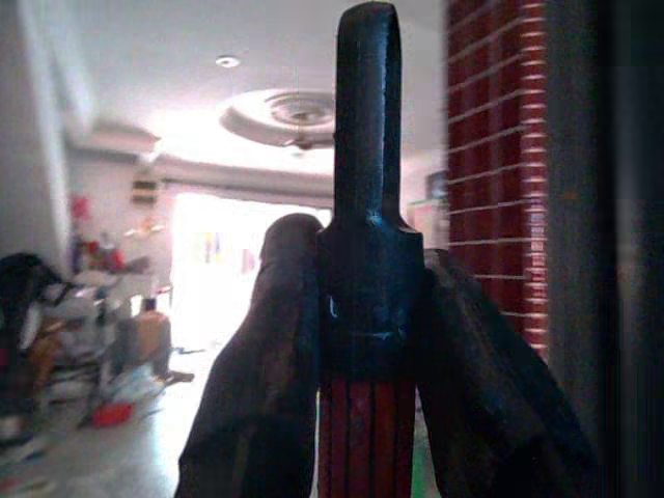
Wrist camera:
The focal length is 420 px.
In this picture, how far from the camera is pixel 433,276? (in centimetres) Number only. 8.1
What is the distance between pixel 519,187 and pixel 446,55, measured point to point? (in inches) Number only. 11.4
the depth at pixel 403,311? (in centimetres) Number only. 7.9
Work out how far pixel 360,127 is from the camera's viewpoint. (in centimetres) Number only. 7.7
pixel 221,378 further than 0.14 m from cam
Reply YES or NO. NO.
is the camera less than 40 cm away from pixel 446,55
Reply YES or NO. NO.
